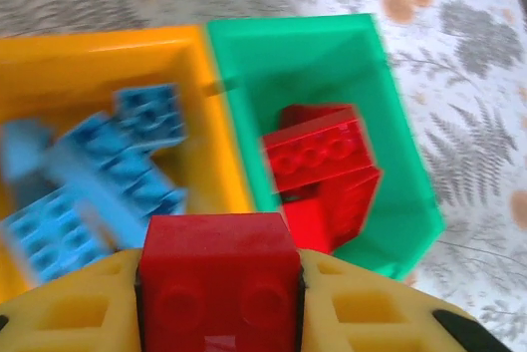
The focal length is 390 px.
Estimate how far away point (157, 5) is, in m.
0.28
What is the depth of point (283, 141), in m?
0.23
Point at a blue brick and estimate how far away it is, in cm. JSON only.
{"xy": [47, 236], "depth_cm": 17.1}
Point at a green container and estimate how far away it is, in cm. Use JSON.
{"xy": [278, 63], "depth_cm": 25.8}
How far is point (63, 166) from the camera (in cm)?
17.6
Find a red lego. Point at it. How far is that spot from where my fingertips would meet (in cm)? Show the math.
Where the fingertips would meet: pixel (219, 270), depth ~ 9.4 cm
Red lego: pixel (222, 296), depth ~ 7.3 cm
Forward = object depth - fingertip depth = 7.3 - 9.4 = -2.1 cm
Right of the fingertips ~ 0.0 cm
Down from the fingertips ~ -0.3 cm
Total distance = sqrt(forward**2 + right**2 + down**2) = sqrt((-2.1)**2 + 0.0**2 + (-0.3)**2) = 2.1 cm
